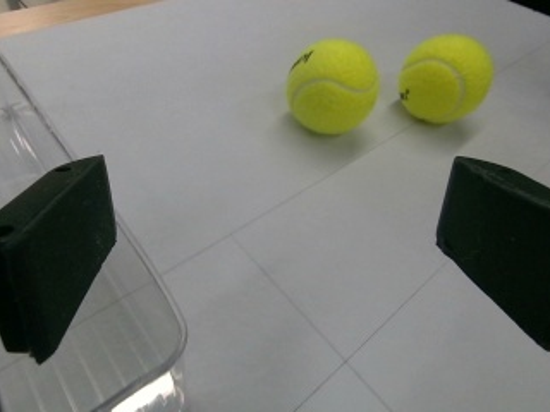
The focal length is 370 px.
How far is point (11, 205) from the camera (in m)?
0.071
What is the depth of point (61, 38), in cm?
35.0
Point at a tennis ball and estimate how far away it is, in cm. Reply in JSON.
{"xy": [332, 74], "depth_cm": 24.2}
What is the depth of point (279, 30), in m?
0.395
